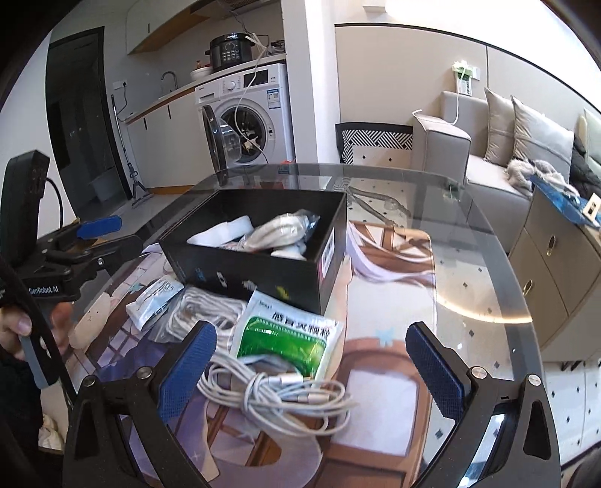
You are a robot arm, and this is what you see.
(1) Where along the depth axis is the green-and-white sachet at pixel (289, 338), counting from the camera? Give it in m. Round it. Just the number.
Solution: 0.17
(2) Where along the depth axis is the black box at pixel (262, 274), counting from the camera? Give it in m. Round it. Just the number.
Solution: 0.18
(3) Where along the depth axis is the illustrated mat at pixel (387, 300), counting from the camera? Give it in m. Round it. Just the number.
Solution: 0.22
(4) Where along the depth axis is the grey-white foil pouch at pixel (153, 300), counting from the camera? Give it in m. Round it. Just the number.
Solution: 0.22
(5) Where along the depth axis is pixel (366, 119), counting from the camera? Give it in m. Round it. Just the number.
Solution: 1.37
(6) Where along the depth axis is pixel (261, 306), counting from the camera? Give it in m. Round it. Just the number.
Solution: 0.19
